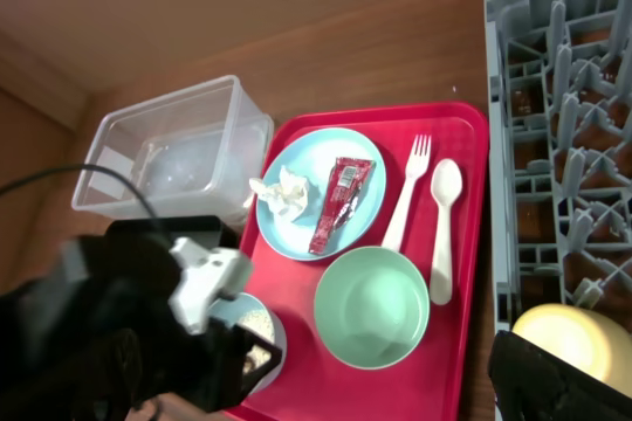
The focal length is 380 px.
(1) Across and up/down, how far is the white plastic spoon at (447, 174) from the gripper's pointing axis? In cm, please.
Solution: 14.7 cm to the right and 7.1 cm down
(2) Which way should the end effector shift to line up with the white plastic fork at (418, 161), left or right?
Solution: right
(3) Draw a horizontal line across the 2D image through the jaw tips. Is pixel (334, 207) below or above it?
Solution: above
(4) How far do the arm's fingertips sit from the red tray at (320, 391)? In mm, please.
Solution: 357 mm
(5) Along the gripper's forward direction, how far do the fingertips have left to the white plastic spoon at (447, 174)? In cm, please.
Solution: 33.3 cm
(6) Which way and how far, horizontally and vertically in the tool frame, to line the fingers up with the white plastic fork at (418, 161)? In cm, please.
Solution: 12.1 cm to the right and 6.5 cm down
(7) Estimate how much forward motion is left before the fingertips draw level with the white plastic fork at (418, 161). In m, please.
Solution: 0.363 m
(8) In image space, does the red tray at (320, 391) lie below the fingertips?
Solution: yes
